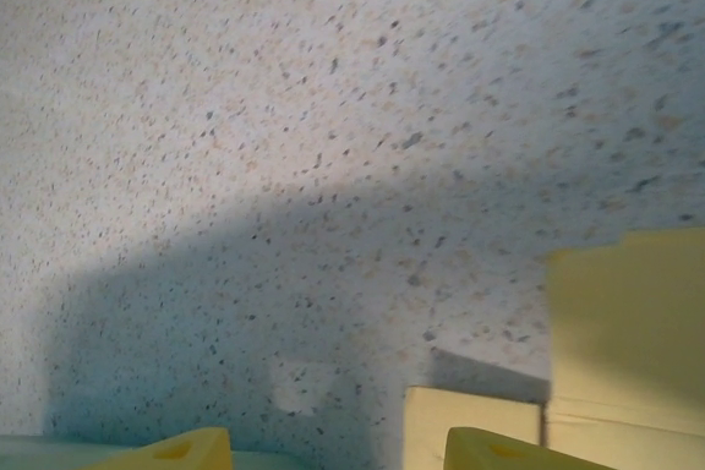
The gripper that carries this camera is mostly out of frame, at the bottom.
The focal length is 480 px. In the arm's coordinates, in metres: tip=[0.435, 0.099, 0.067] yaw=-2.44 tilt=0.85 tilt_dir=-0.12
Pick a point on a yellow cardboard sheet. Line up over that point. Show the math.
Yellow cardboard sheet: at (432, 411)
Spot straight below the gripper: (448, 414)
Offset right in the image ≈ -0.006 m
Offset up in the image ≈ 0.000 m
Image right, in the arm's axes = (cos(yaw), sin(yaw)) = (cos(-2.44), sin(-2.44)) = (-0.764, -0.645)
Image up, in the arm's axes = (-sin(yaw), cos(yaw)) = (0.645, -0.764)
Move = offset right × image right + offset up × image up = -0.006 × (-0.764, -0.645) + 0.000 × (0.645, -0.764) = (0.005, 0.004) m
Goal = tip + move = (0.435, 0.099) + (0.005, 0.004) = (0.440, 0.103) m
Distance to move = √(0.005² + 0.004²) = 0.006 m
Lined up before moving (within 0.02 m)? 0.006 < 0.02, so yes
